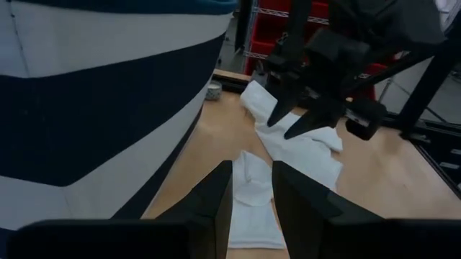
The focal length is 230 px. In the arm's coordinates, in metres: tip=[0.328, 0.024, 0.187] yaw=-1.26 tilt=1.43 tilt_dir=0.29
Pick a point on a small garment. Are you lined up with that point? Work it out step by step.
Small garment: at (248, 198)
Where the gripper would land if lowered vertically: below the picture
Error right in the picture ≈ 0.042 m
Error up in the picture ≈ 0.169 m
Picture right, in the arm's axes = (cos(yaw), sin(yaw)) = (cos(-1.26), sin(-1.26)) = (0.306, -0.952)
Picture up, in the arm's axes = (-sin(yaw), cos(yaw)) = (0.952, 0.306)
Move = error right × picture right + error up × picture up = 0.042 × (0.306, -0.952) + 0.169 × (0.952, 0.306) = (0.174, 0.012) m
New position = tip + move = (0.328, 0.024) + (0.174, 0.012) = (0.502, 0.036) m
Distance to move = √(0.174² + 0.012²) = 0.174 m
Lined up (within 0.02 m)? 0.174 ≥ 0.02, so no
